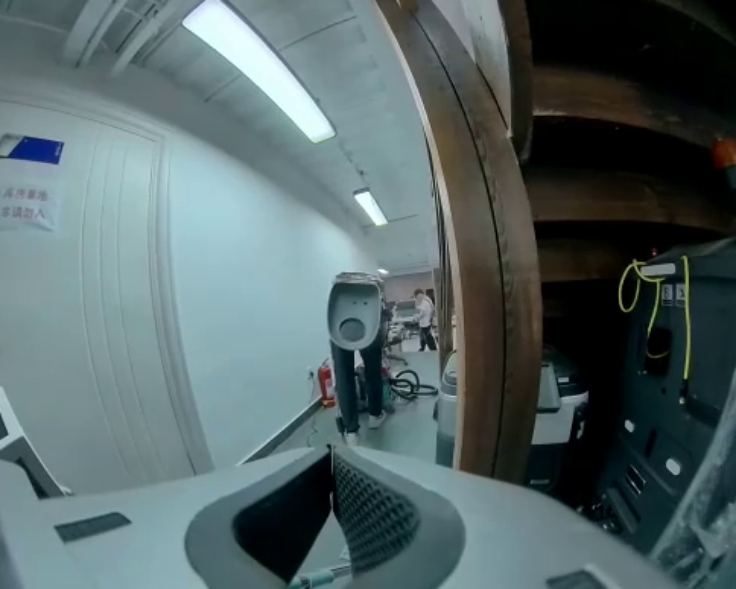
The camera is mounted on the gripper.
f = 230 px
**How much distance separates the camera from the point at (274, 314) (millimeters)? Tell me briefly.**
About 1893 mm.

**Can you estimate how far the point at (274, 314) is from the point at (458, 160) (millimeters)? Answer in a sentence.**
It's about 1798 mm.

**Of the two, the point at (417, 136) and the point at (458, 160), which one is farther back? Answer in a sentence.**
The point at (417, 136) is farther.

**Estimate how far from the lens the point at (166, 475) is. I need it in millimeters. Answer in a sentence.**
The depth is 698 mm.

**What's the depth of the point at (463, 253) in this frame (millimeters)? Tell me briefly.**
Estimated at 492 mm.

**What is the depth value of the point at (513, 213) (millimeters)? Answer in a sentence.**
It's roughly 462 mm from the lens.

